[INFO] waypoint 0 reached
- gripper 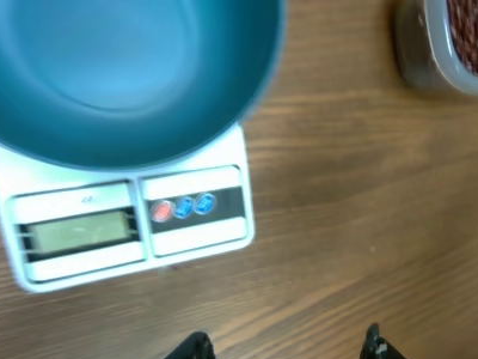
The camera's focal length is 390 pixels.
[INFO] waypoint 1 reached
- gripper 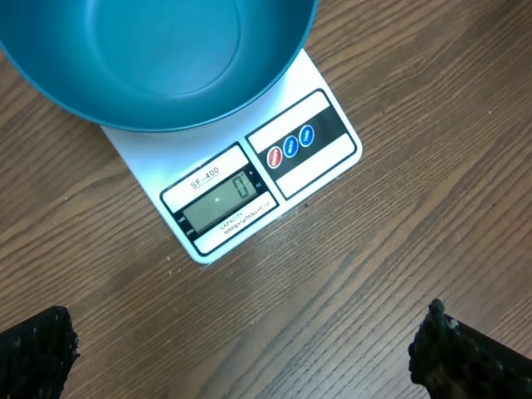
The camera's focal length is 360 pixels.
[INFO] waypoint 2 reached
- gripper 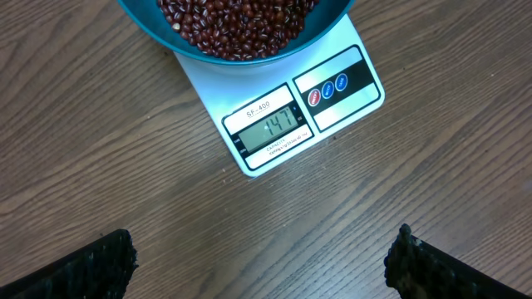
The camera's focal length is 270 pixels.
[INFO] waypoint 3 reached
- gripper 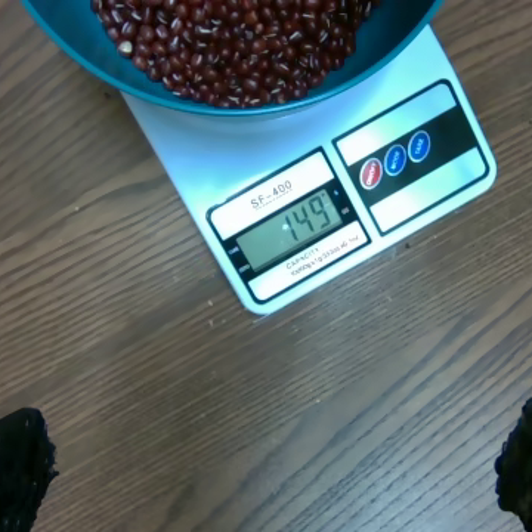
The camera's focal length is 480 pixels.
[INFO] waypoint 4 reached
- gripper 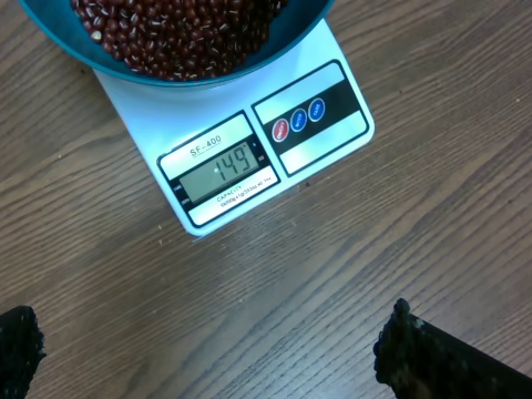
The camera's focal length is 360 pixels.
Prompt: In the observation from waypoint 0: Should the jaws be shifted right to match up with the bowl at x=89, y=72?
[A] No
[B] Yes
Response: A

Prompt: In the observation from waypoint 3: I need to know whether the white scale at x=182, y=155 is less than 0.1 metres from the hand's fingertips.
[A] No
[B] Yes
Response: A

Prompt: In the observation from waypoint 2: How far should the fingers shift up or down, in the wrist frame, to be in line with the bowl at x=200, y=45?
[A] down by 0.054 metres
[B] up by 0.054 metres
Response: B

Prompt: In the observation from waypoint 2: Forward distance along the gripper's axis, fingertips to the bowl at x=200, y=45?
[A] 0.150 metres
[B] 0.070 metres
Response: A

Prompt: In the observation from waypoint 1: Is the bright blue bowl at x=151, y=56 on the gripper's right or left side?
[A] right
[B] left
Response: B

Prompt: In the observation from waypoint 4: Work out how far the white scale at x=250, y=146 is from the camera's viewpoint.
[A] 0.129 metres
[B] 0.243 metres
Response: B

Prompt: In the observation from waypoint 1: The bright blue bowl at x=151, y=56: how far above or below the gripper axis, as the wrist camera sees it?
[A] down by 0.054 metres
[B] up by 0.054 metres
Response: B

